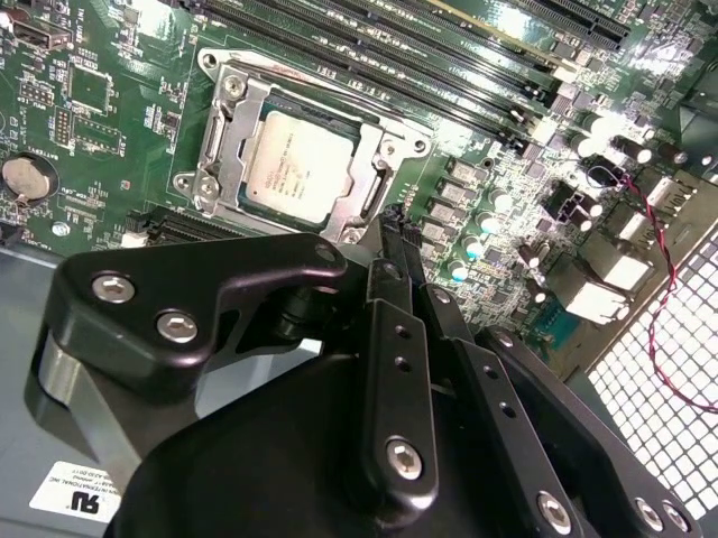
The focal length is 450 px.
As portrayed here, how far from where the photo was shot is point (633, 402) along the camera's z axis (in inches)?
7.32

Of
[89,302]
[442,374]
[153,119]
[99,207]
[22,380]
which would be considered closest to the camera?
[89,302]

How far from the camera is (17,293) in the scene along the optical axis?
20.0cm

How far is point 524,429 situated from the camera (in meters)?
0.08

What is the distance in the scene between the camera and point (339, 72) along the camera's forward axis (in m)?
0.18

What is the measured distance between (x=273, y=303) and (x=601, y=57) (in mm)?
167

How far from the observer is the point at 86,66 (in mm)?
181

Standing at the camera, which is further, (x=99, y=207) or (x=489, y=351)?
(x=99, y=207)

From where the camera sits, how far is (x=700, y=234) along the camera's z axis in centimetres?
17.9

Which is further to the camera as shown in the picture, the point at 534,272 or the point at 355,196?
the point at 534,272

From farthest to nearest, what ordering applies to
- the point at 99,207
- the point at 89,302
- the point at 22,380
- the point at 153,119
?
1. the point at 99,207
2. the point at 153,119
3. the point at 22,380
4. the point at 89,302

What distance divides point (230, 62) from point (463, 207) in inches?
4.72

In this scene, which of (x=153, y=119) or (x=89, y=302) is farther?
(x=153, y=119)

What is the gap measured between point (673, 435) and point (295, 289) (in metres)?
0.16

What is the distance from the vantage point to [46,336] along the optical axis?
2.82 inches

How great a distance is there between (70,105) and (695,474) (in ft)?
0.93

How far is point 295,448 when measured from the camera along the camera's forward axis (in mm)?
66

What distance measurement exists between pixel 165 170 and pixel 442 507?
18.8cm

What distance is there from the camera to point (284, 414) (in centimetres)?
7.1

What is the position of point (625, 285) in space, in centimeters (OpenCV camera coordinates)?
(12.1, 0.8, 19.8)

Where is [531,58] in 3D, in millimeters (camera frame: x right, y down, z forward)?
(69, -82, 174)

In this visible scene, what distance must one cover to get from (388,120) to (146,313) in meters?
0.15

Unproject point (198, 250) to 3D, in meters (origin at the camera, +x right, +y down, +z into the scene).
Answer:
(-0.033, -0.003, 0.090)
